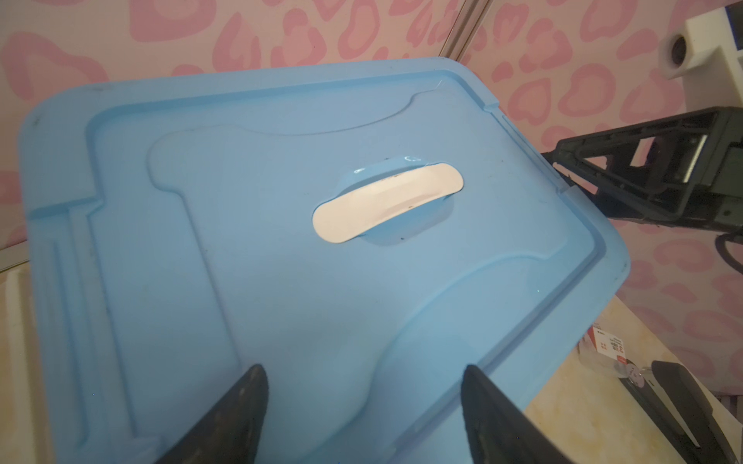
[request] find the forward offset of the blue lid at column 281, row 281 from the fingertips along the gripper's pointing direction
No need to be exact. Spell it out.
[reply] Four centimetres.
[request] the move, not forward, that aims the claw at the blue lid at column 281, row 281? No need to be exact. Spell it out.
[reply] Four centimetres to the left / two centimetres up.
